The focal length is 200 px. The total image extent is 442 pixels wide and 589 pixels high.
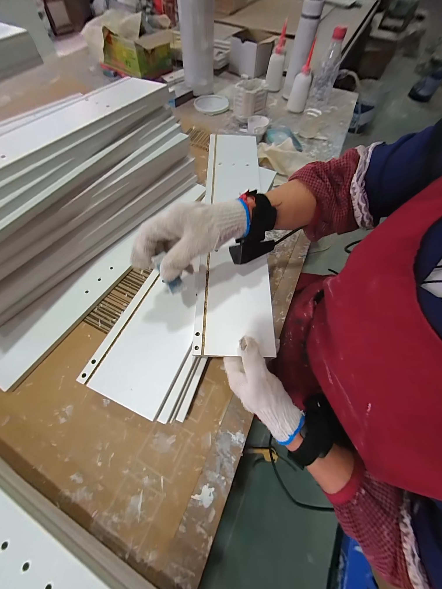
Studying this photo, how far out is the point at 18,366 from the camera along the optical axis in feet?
1.062

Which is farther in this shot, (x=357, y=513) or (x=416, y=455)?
(x=357, y=513)

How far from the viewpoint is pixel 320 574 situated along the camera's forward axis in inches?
29.54

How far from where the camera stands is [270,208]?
266 millimetres

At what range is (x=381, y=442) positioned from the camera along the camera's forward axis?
14.9 cm

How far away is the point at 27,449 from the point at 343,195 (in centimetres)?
55.7

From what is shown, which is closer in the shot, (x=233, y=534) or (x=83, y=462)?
(x=83, y=462)

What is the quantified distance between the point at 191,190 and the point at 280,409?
20.04 inches

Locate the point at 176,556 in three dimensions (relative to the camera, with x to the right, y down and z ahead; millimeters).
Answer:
(-55, 327, 251)

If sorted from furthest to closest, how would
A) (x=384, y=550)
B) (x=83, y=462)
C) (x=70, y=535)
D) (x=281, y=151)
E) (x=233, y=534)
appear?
(x=233, y=534) > (x=281, y=151) > (x=83, y=462) > (x=70, y=535) > (x=384, y=550)

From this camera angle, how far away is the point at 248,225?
25.7 cm

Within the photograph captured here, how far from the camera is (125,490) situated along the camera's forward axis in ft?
0.889

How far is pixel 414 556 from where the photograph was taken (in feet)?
0.614

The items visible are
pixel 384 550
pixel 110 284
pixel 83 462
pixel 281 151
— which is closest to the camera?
pixel 384 550

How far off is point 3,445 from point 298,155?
2.675ft

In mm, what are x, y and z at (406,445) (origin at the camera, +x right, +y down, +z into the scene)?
(122, 99, 132)

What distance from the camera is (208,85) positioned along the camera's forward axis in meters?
0.747

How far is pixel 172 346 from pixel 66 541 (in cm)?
23.5

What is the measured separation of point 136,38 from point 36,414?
116.1 cm

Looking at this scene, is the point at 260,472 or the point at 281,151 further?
the point at 260,472

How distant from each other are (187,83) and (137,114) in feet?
1.890

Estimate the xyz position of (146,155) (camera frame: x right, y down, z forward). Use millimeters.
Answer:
(-148, -276, 398)

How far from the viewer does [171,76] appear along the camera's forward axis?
799 mm
